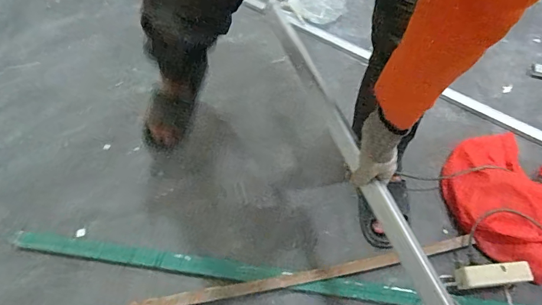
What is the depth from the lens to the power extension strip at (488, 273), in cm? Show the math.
Opposite edges: (454, 279), (532, 272)
True size across the view ≈ 17.3 cm
Apparent size = √((532 - 454)² + (279 - 272)²) = 78 px
Focal length ≈ 400 px
Distance = focal length · true size / apparent size = 400 · 17.3 / 78 = 88.7 cm
